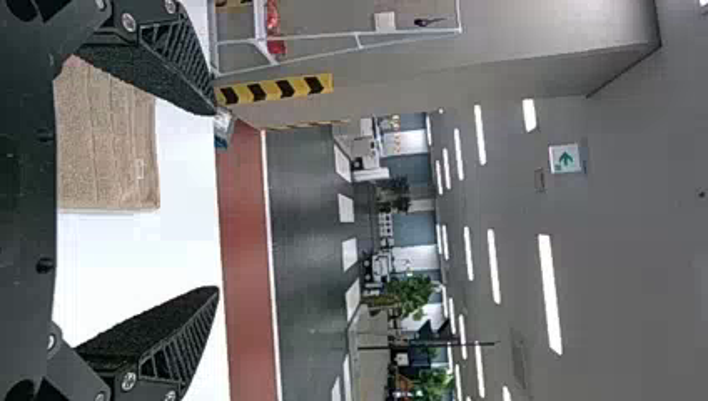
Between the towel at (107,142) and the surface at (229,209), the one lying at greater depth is the surface at (229,209).
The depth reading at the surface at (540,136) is 3.87m.
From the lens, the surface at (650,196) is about 2.23m away.
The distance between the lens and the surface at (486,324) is 7.31m.
